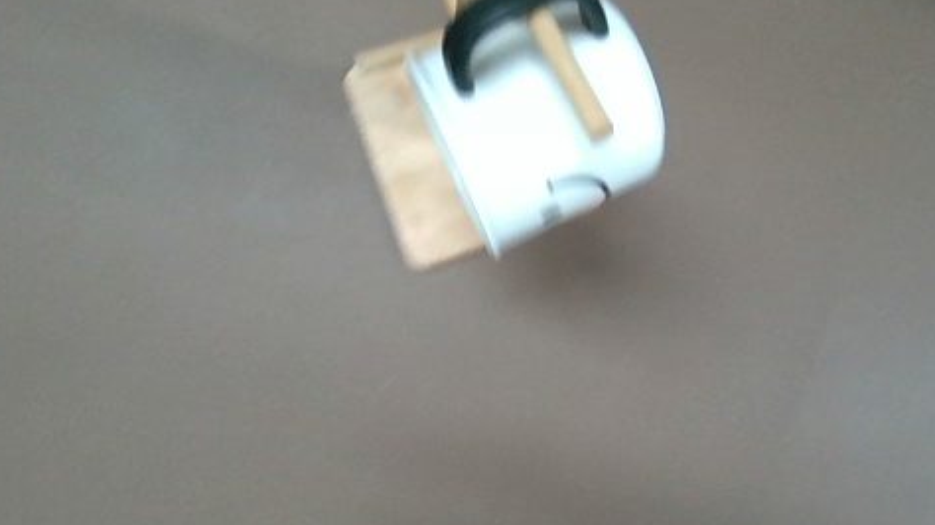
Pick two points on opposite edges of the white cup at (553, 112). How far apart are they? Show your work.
Real size ≈ 8.8 cm
Edges: (448, 159), (650, 70)
Apparent size = √((650 - 448)² + (159 - 70)²) = 221 px
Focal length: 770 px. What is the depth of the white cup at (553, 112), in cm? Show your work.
Distance from the camera = focal length × real size / apparent size = 770 × 8.8 / 221 = 30.7 cm
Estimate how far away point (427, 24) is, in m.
0.591
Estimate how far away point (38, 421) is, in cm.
55.5
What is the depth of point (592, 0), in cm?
28.2
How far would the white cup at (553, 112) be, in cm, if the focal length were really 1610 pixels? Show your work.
Distance from the camera = focal length × real size / apparent size = 1610 × 8.8 / 221 = 64.1 cm
